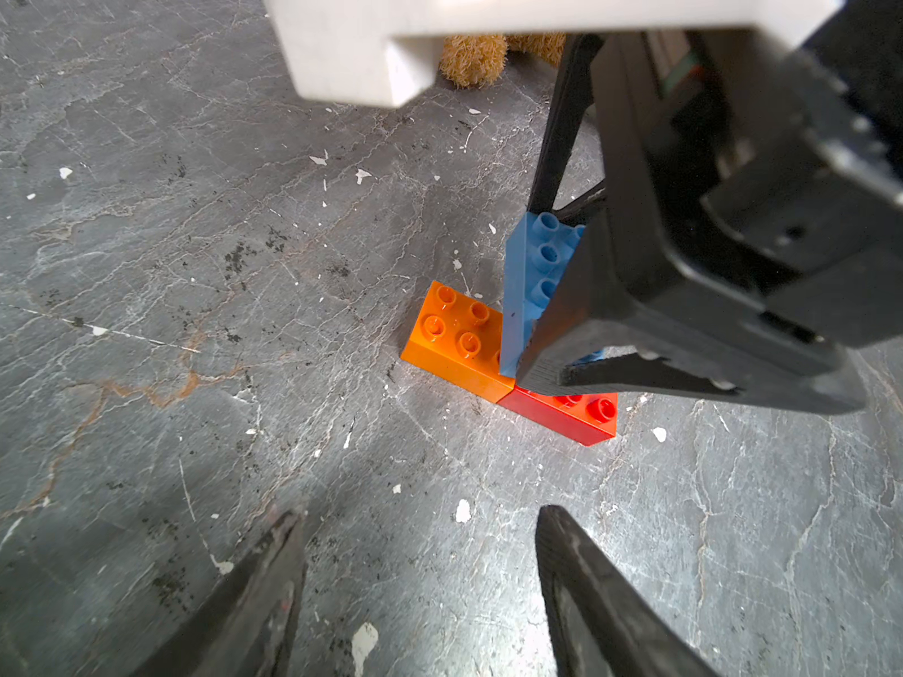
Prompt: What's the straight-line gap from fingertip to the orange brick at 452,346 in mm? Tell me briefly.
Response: About 78 millimetres.

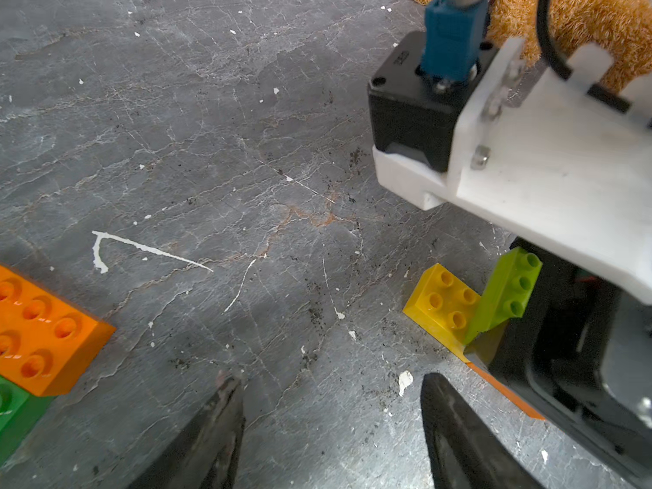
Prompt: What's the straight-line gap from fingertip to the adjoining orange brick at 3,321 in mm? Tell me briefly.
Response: About 150 millimetres.

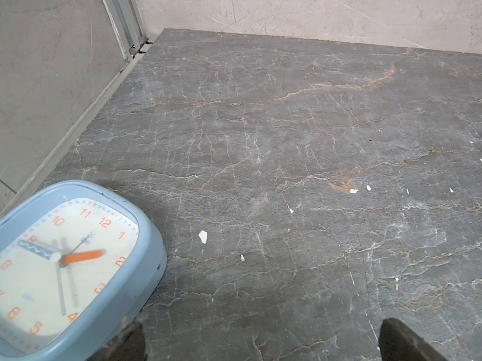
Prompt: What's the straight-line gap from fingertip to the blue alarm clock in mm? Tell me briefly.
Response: About 124 millimetres.

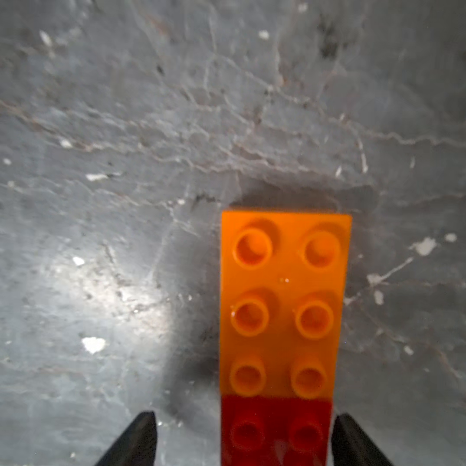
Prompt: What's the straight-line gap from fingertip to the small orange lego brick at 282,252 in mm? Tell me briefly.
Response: About 58 millimetres.

